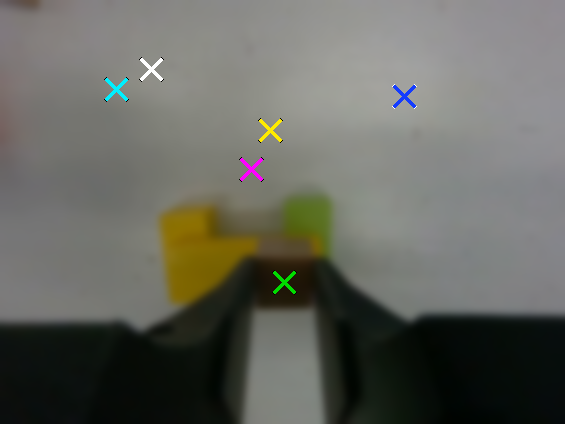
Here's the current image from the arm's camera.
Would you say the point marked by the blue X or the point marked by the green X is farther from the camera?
The point marked by the blue X.
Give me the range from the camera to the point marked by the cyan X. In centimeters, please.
Roughly 17.7 cm.
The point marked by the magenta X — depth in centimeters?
Roughly 19.4 cm.
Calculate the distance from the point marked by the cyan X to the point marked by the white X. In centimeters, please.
Roughly 2.1 cm.
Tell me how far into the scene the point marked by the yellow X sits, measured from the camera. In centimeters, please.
Roughly 19.0 cm.
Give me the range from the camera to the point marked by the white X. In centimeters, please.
Roughly 17.6 cm.
